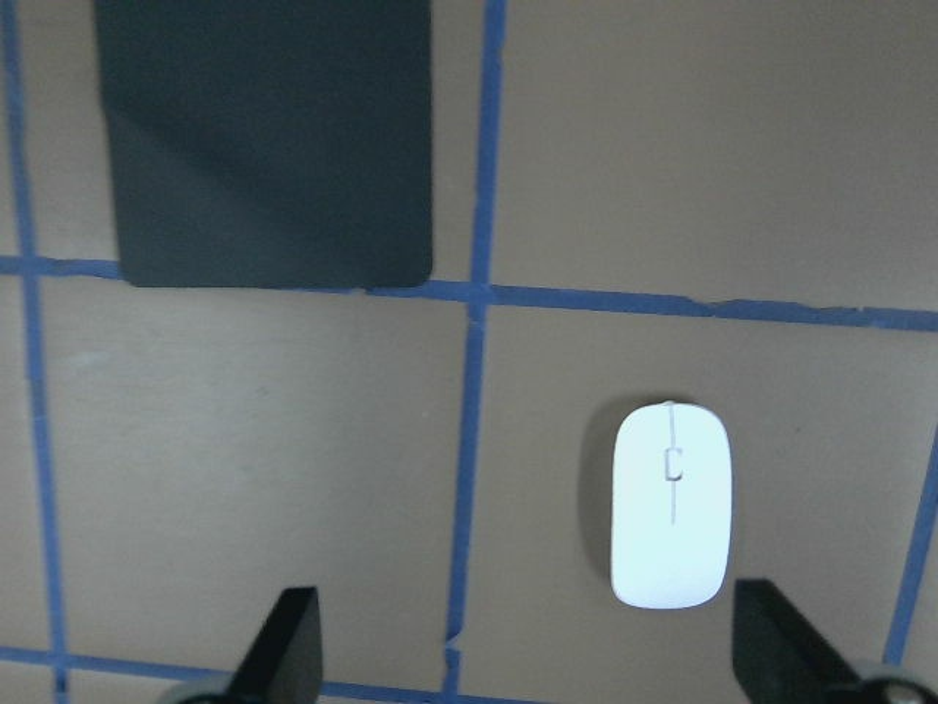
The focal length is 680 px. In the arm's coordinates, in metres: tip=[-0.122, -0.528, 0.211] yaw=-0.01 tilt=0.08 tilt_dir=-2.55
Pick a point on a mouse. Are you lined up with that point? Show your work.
Mouse: pixel (671, 462)
Going straight down, the gripper lands at: (522, 402)
Gap right in the image ≈ 0.074 m
Gap up in the image ≈ -0.028 m
Image right, in the arm's axes = (cos(yaw), sin(yaw)) = (cos(-0.01), sin(-0.01)) = (1.000, -0.010)
Image up, in the arm's axes = (-sin(yaw), cos(yaw)) = (0.010, 1.000)
Move = gap right × image right + gap up × image up = 0.074 × (1.000, -0.010) + (-0.028) × (0.010, 1.000) = (0.074, -0.029) m
Target = tip + move = (-0.122, -0.528) + (0.074, -0.029) = (-0.048, -0.557) m
Length of the move = √(0.074² + (-0.029)²) = 0.079 m
Lined up (within 0.02 m)? 0.079 ≥ 0.02, so no
